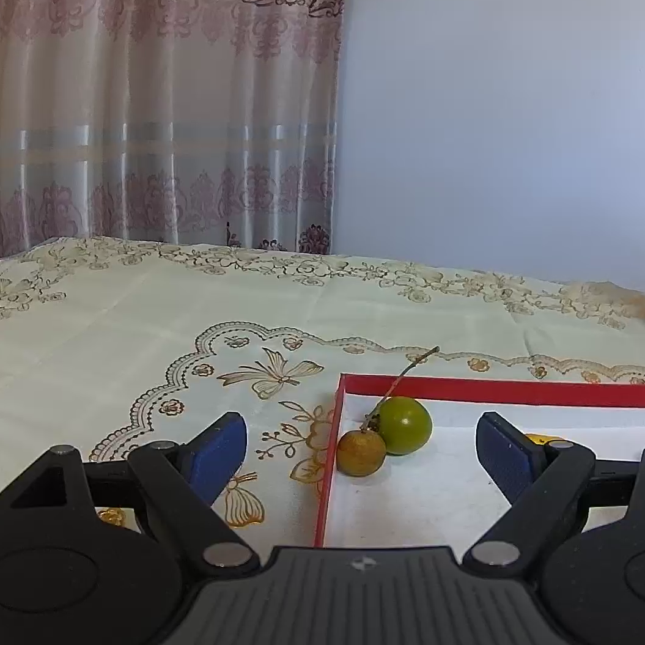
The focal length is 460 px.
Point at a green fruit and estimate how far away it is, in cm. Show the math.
Pixel: (401, 420)
Opposite edges: (391, 396), (415, 450)
Span in pixels = √((415 − 391)² + (450 − 396)²) = 59 px
Real span ≈ 3.4 cm
Depth = focal length × real span / span in pixels = 460 × 3.4 / 59 = 26.5 cm
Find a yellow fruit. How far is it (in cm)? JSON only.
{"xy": [361, 451], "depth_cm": 23.5}
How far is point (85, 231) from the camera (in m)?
0.738
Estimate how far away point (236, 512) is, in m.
0.214
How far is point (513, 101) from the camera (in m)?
1.030
